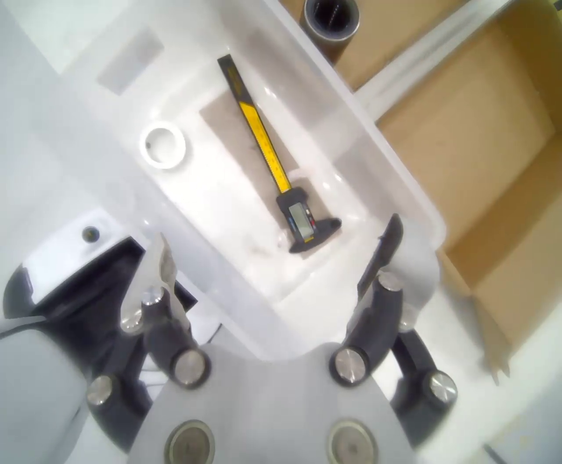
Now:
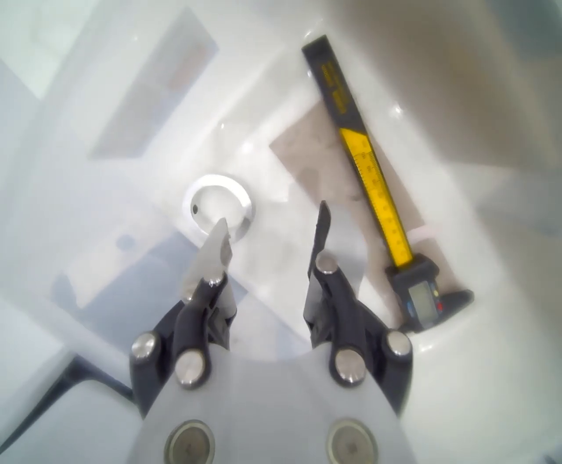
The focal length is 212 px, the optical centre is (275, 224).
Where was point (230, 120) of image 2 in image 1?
[176, 96]
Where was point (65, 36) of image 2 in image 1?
[82, 40]
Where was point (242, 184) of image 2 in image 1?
[180, 131]
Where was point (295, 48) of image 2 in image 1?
[214, 59]
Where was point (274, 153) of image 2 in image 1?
[202, 117]
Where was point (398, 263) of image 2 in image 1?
[282, 191]
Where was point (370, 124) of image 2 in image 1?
[259, 103]
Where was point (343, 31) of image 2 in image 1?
[241, 54]
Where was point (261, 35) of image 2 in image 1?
[197, 52]
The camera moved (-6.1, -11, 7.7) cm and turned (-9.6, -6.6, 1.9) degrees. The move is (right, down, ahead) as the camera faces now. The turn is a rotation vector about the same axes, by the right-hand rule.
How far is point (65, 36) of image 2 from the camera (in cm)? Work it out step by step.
In image 1: (82, 40)
Lens distortion: too large to triangulate
Depth ≈ 12.3 cm
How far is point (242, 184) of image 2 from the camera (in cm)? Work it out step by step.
In image 1: (180, 131)
Lens distortion: small
Corrected for the turn = (180, 131) rotated by (9.6, 6.6, -1.9) degrees = (197, 94)
Disparity in y = 94 - 184 = -90 px
Pixels from centre = 94 - 224 = -130 px
Depth = (focal length * move down - pixels from centre * move ahead) / disparity = (212 * (-11) - (-130) * 7.7) / (-90) = (-2332 - (-1001)) / (-90) = -1331 / (-90) = 14.8 cm
